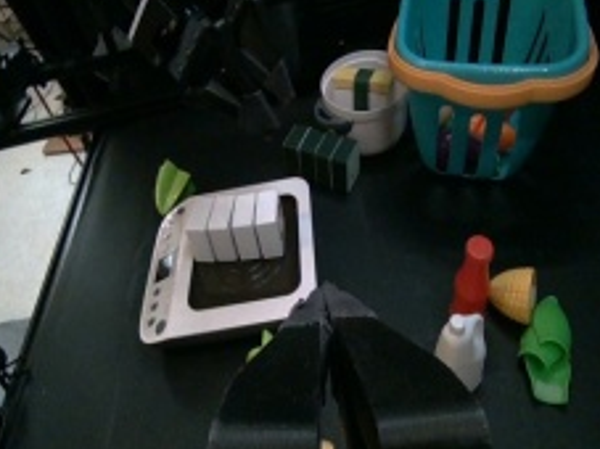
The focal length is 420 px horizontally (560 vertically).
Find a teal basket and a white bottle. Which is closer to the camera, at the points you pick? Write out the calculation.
Teal basket: at (487, 35), depth ≈ 60.3 cm
White bottle: at (461, 344), depth ≈ 32.5 cm
Comparison: 32.5 < 60.3
Closer: white bottle
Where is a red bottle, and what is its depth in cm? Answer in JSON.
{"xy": [471, 281], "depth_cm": 36.2}
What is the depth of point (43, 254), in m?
2.084
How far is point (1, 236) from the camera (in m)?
2.236
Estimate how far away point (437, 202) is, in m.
0.506
